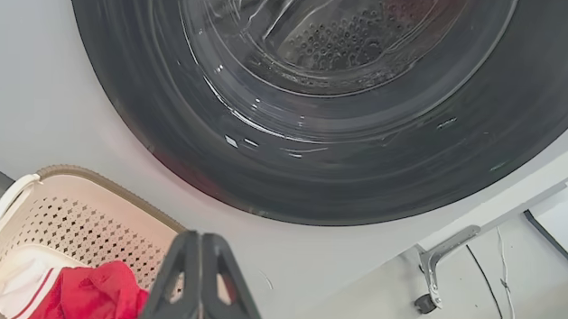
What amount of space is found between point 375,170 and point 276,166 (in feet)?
0.313

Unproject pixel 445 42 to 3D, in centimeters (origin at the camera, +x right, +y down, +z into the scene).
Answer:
(13.8, -10.1, 41.6)

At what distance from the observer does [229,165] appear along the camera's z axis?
46.1cm

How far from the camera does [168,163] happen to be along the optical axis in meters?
0.452

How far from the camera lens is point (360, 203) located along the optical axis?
1.484 ft

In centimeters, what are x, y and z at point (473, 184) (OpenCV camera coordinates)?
(16.5, 2.3, 42.4)

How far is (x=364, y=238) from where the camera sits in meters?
0.500

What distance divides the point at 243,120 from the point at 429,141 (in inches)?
6.81

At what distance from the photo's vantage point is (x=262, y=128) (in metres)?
0.449

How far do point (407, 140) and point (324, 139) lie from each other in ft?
0.250

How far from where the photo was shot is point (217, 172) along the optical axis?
46.2 cm

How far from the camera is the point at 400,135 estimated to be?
0.442 metres

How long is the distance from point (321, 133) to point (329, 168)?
0.116ft

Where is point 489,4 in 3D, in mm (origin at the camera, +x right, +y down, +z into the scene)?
(164, -124, 391)

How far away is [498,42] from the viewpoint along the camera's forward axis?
39.6 centimetres

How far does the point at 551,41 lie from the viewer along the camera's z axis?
377 millimetres
